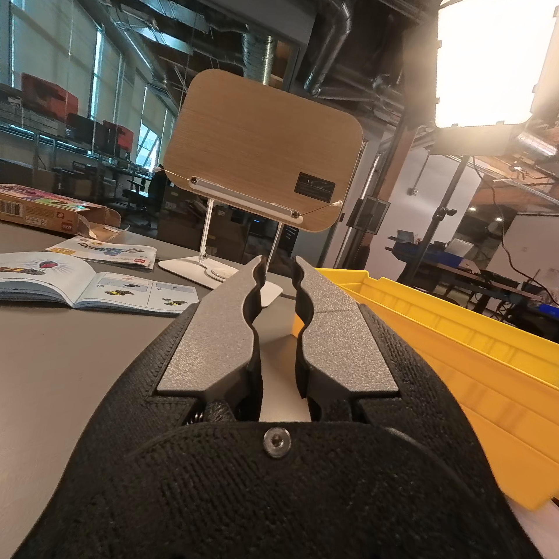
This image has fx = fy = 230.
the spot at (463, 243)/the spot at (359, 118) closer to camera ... The spot at (463, 243).
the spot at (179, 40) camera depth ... 3.39 m.
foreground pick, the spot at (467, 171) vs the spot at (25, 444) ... The spot at (25, 444).
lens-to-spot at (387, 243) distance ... 4.90 m.
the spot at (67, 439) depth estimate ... 0.14 m.
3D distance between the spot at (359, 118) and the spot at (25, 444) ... 4.57 m.
